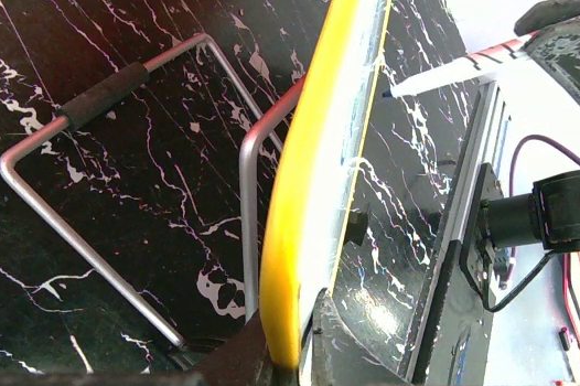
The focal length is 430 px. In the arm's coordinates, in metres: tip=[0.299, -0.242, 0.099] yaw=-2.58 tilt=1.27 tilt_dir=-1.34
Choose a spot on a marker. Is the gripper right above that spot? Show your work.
Marker: at (482, 63)
Spot straight below the gripper: (159, 320)
Gap right in the image ≈ 0.062 m
Gap up in the image ≈ 0.108 m
Image right, in the arm's axes = (cos(yaw), sin(yaw)) = (cos(-2.58), sin(-2.58)) = (-0.846, -0.533)
Image up, in the arm's axes = (-sin(yaw), cos(yaw)) = (0.533, -0.846)
Move = gap right * image right + gap up * image up = 0.062 * (-0.846, -0.533) + 0.108 * (0.533, -0.846) = (0.005, -0.124) m
New position = tip + move = (0.299, -0.242) + (0.005, -0.124) = (0.304, -0.366) m
Distance to move = sqrt(0.005^2 + (-0.124)^2) = 0.124 m
Lined up (within 0.02 m)? 0.124 >= 0.02, so no
